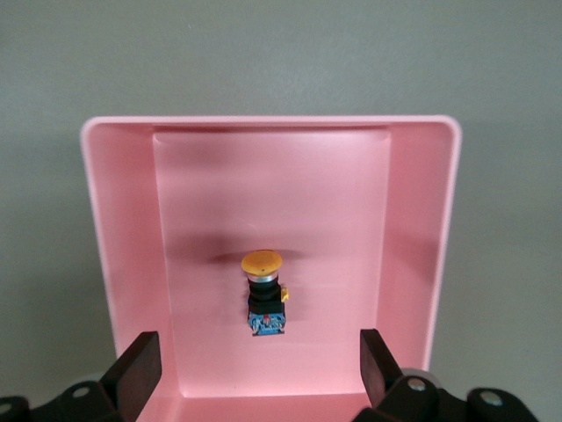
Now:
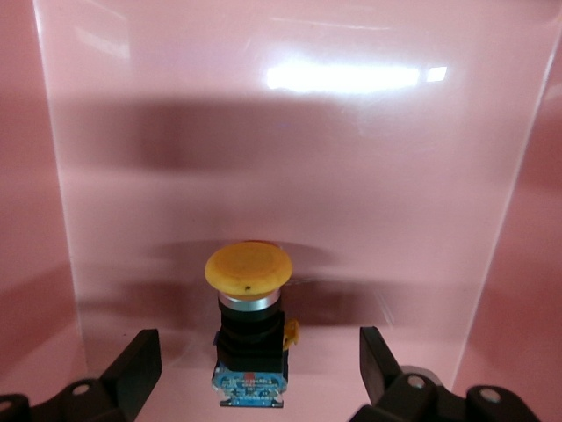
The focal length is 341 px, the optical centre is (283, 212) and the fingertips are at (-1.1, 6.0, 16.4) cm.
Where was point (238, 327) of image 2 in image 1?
[258, 291]
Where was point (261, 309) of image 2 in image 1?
[269, 281]
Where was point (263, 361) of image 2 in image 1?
[272, 307]
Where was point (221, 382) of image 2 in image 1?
[252, 322]
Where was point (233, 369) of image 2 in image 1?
[257, 314]
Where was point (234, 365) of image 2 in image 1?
[257, 311]
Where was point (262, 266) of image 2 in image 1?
[268, 260]
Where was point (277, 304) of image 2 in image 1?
[276, 278]
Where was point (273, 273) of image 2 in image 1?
[274, 263]
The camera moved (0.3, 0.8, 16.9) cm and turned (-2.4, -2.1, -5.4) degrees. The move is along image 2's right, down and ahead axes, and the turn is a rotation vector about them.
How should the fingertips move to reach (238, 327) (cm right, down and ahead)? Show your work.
In image 1: (258, 291)
Lens distortion: small
Without the rotation = (258, 291) rotated by (2.4, 2.1, 5.4) degrees = (264, 274)
Shift in y = 274 - 327 = -53 px
Pixels from centre = 274 - 212 = 62 px
Depth = (focal length * move down - pixels from centre * move ahead) / shift = (341 * 0.8 - 62 * 16.9) / (-53) = (272.8 - 1047.8) / (-53) = -775 / (-53) = 14.6 cm
Right of the camera = (x - centre x) * depth / focal length = (238 - 283) * 14.6 / 341 = -1.9 cm
Down from the camera = (y - centre y) * depth / focal length = (327 - 212) * 14.6 / 341 = 4.9 cm
Offset = (right, down, depth) - fingertips = (-1.9, 4.9, 14.6) - (-1.1, 6.0, 16.4) = (-0.8, -1.1, -1.8) cm
Between the fingers? maybe
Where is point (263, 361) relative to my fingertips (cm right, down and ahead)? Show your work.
In image 1: (272, 307)
Lens distortion: small
Without the rotation = (272, 307) rotated by (2.4, 2.1, 5.4) degrees = (276, 291)
Shift in y = 291 - 361 = -70 px
Pixels from centre = 291 - 212 = 79 px
Depth = (focal length * move down - pixels from centre * move ahead) / shift = (341 * 0.8 - 79 * 16.9) / (-70) = (272.8 - 1335.1) / (-70) = -1062.3 / (-70) = 15.2 cm
Right of the camera = (x - centre x) * depth / focal length = (263 - 283) * 15.2 / 341 = -0.9 cm
Down from the camera = (y - centre y) * depth / focal length = (361 - 212) * 15.2 / 341 = 6.6 cm
Offset = (right, down, depth) - fingertips = (-0.9, 6.6, 15.2) - (-1.1, 6.0, 16.4) = (0.2, 0.6, -1.2) cm
Between the fingers? yes
